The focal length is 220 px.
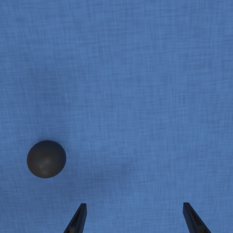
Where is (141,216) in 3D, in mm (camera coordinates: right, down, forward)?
(33, 130, 285)

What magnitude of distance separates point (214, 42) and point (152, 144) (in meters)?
0.13

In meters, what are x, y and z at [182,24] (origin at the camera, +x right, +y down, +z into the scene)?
(0.065, -0.091, 0.215)

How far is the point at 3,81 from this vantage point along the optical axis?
0.770ft

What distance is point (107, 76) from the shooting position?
9.11 inches

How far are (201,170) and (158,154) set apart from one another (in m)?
0.06

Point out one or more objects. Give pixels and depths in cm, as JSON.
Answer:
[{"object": "ball", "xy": [46, 159], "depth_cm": 22.0}]

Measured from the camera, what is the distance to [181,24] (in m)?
0.21

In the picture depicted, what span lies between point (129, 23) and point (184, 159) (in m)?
0.16

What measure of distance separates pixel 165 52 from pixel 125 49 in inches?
1.58

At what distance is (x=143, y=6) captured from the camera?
21.1 centimetres

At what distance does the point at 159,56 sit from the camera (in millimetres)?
225

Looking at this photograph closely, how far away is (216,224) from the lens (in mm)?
287

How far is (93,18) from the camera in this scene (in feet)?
0.70

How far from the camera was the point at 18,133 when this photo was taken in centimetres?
25.3
